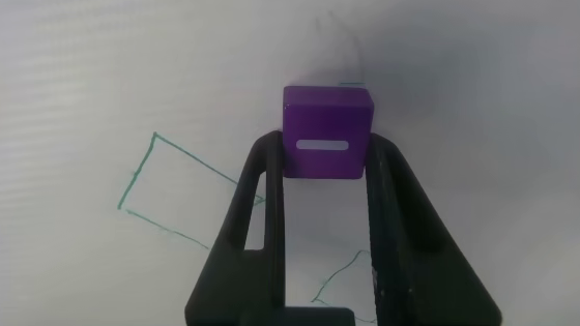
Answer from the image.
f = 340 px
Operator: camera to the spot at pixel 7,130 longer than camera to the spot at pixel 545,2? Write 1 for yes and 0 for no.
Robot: 1
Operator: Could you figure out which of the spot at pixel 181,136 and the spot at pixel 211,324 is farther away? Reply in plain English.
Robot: Between the spot at pixel 181,136 and the spot at pixel 211,324, the more distant from the lens is the spot at pixel 181,136.
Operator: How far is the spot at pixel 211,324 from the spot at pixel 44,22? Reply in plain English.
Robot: As the crow flies, the spot at pixel 211,324 to the spot at pixel 44,22 is 0.107m.
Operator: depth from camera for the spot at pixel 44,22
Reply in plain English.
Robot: The depth of the spot at pixel 44,22 is 0.107m.
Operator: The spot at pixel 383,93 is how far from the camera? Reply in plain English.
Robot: The camera is separated from the spot at pixel 383,93 by 0.122m.
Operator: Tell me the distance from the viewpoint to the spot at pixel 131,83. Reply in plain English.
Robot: The camera sees the spot at pixel 131,83 at a depth of 0.119m.
